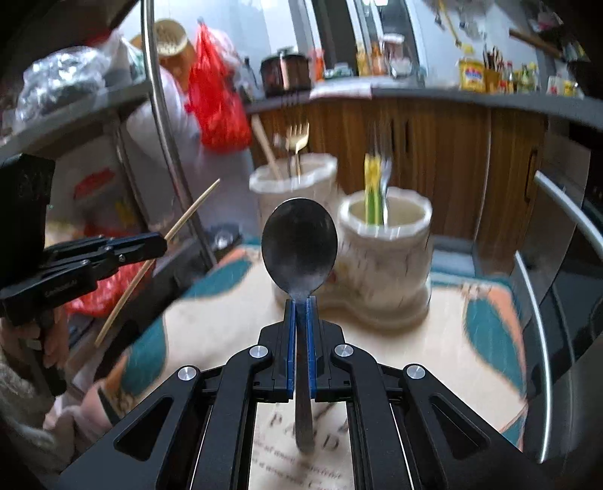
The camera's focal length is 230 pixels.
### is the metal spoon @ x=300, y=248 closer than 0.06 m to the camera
no

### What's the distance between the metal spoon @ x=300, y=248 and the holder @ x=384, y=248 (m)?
0.080

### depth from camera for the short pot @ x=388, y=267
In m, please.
0.174

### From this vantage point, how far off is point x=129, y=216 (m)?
0.562

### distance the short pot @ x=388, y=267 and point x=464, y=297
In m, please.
0.143

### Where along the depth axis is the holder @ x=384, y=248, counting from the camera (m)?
0.170

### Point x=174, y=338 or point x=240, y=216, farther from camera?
point x=240, y=216

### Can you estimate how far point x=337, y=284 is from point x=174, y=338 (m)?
0.214

